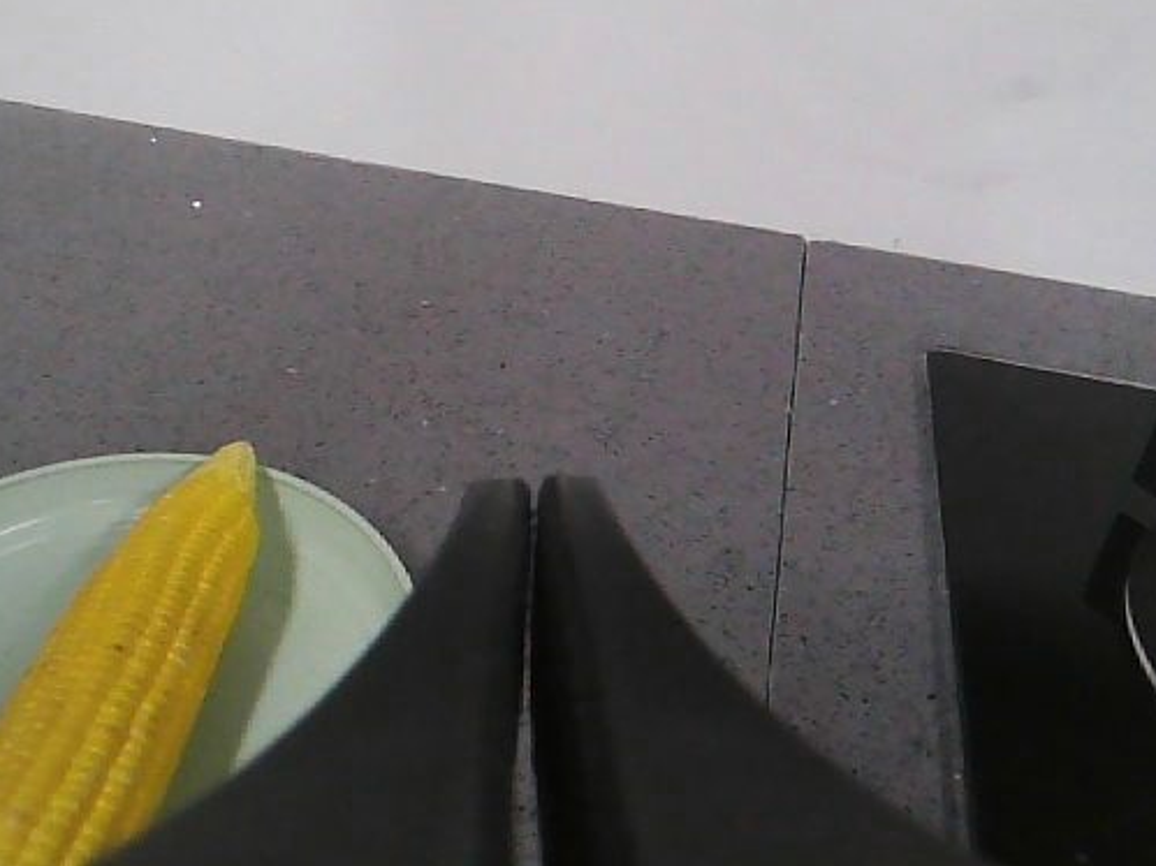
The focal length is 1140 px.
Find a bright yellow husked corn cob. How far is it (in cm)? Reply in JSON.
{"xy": [66, 781], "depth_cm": 27.5}
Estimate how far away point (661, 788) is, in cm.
6.5
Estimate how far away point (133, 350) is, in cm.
51.3
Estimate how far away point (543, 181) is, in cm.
67.5
